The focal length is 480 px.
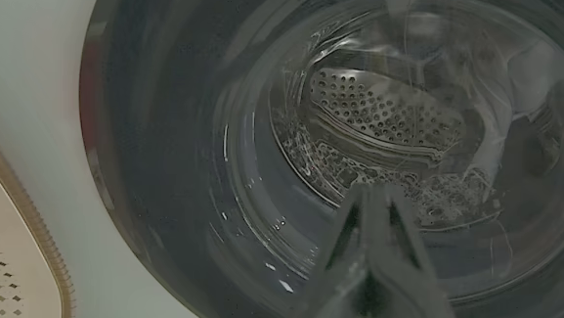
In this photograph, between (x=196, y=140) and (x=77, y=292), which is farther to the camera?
(x=77, y=292)

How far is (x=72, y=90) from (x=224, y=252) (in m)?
0.174

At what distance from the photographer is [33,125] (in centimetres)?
40.9

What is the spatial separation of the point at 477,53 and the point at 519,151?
0.270 feet

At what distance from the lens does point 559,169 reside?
1.040 ft

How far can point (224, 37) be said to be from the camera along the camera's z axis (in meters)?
0.331

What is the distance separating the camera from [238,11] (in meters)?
0.318

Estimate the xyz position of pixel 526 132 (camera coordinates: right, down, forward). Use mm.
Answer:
(177, -20, 326)

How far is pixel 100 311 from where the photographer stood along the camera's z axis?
0.525m

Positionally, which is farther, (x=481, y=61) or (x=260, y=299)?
(x=260, y=299)

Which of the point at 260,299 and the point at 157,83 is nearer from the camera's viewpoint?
the point at 157,83

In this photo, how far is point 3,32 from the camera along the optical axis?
14.71 inches

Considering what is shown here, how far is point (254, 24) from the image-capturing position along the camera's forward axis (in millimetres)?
325

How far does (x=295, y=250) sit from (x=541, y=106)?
0.815 ft

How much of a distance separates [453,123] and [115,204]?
0.874 ft

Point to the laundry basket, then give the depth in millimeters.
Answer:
(8,241), 437 millimeters

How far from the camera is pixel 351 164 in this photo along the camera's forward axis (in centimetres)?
40.1

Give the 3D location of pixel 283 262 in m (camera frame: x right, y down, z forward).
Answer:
(0.002, 0.096, 0.448)
